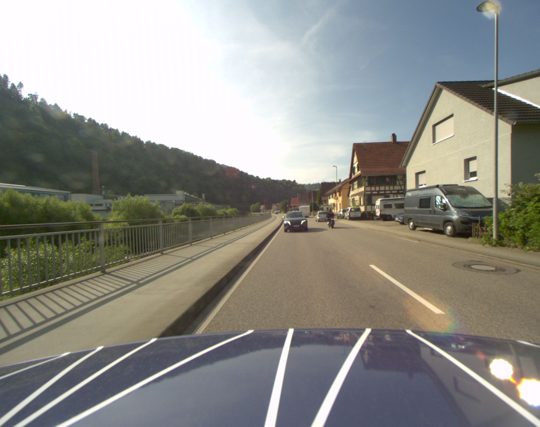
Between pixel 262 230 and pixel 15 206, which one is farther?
pixel 15 206

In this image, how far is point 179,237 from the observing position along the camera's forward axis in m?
9.47

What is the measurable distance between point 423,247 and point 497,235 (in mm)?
2388

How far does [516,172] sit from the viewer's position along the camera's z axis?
905 cm

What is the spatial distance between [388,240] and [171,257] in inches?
402

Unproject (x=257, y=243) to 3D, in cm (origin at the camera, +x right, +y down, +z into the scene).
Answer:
(-54, 148, 1127)

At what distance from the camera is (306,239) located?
1327 centimetres

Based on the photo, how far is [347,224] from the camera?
2413 centimetres

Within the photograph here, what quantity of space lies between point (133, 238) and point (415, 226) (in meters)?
13.6

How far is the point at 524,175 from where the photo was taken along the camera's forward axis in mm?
9016

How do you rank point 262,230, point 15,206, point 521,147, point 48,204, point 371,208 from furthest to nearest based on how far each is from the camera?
point 48,204, point 15,206, point 371,208, point 262,230, point 521,147

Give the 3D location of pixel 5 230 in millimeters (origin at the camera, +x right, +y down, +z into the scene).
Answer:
(-30071, 2003, 29431)

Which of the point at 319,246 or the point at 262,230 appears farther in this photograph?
the point at 262,230

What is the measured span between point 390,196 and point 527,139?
19.6m

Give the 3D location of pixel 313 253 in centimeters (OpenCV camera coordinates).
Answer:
(179, 159, 894)

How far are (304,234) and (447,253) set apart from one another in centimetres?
974

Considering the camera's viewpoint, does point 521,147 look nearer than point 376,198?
Yes

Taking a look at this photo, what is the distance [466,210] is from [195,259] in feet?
37.2

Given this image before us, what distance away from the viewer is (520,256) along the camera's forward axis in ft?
19.8

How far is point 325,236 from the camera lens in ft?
47.2

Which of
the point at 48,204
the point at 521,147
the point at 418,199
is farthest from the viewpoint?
the point at 48,204

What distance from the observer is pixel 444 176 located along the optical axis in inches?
528

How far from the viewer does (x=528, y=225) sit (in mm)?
6067
